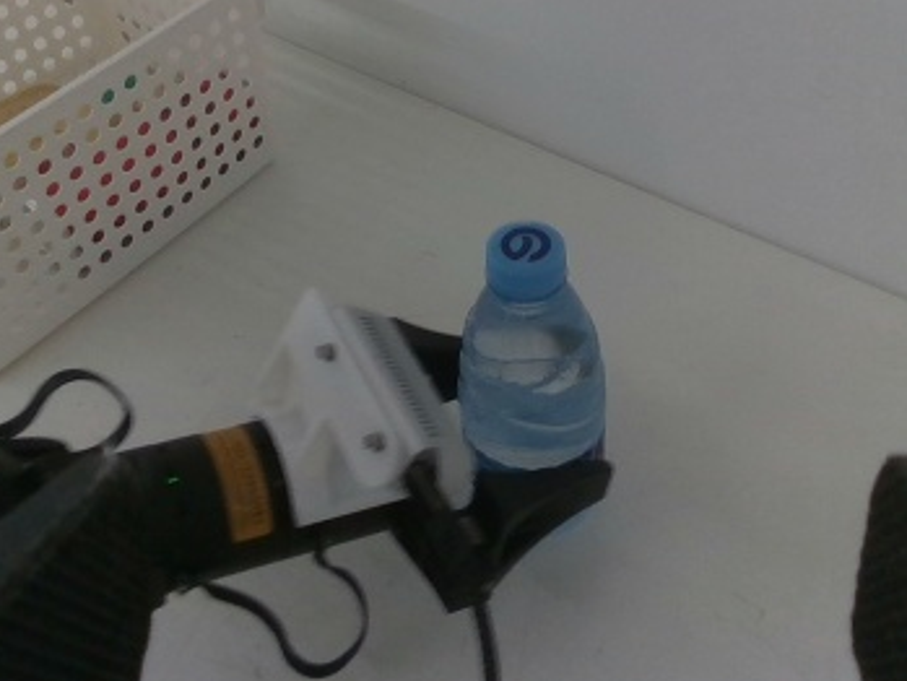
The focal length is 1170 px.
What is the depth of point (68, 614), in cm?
9.9
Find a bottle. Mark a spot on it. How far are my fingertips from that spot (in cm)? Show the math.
Where the fingertips would meet: at (495, 554), depth ≈ 11.9 cm
Bottle: at (534, 375), depth ≈ 46.3 cm
Forward = object depth - fingertip depth = 46.3 - 11.9 = 34.4 cm
Right of the fingertips ≈ 3.7 cm
Down from the fingertips ≈ 2.3 cm
Straight-line distance = √(forward² + right² + down²) = √(34.4² + 3.7² + 2.3²) = 34.7 cm
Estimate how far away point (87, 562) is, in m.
0.102
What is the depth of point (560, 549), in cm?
53.3
